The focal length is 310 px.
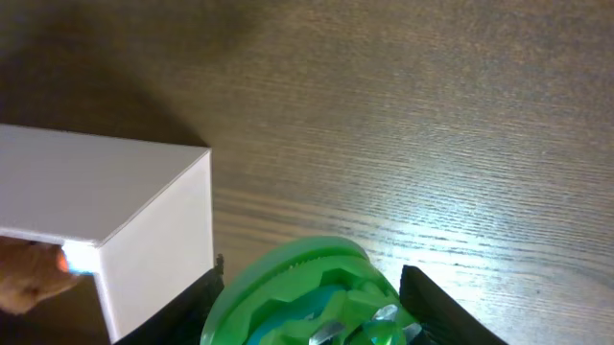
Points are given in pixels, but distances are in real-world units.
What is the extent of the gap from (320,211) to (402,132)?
7.2 cm

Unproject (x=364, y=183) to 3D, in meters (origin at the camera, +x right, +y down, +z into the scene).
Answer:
(0.038, 0.008, 0.197)

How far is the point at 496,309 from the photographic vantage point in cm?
22.6

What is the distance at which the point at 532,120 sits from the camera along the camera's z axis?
17.3 centimetres

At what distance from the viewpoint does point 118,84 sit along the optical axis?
187mm

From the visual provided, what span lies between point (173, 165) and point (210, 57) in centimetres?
6.4

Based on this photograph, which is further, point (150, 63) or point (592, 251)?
point (592, 251)

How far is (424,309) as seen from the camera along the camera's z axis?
74 mm

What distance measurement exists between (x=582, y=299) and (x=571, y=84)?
0.507 feet

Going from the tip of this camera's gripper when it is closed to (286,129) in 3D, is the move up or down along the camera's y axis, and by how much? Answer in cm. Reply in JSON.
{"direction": "up", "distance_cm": 6.0}

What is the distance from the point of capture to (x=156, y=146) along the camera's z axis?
0.19 m

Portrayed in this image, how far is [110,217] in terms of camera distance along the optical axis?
0.396 feet

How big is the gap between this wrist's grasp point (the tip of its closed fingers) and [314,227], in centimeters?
11.9

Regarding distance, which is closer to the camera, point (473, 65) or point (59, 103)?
point (473, 65)

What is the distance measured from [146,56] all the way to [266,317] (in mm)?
167

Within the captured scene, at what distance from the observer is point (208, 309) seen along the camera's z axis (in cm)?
7.9

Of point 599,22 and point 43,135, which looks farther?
point 43,135

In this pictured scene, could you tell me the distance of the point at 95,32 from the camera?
0.578 ft

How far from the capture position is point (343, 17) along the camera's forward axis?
16.2 centimetres

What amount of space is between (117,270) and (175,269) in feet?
0.17

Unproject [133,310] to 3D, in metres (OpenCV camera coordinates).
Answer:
(-0.074, 0.061, 0.134)

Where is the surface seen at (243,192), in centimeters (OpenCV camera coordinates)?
(-4.1, 1.4, 20.7)

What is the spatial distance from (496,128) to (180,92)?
0.18m

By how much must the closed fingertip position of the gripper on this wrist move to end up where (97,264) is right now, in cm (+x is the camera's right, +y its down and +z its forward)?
(-7.3, -0.2, 1.4)

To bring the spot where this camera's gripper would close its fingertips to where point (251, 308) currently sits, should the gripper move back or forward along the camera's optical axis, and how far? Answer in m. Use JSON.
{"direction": "back", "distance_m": 0.020}
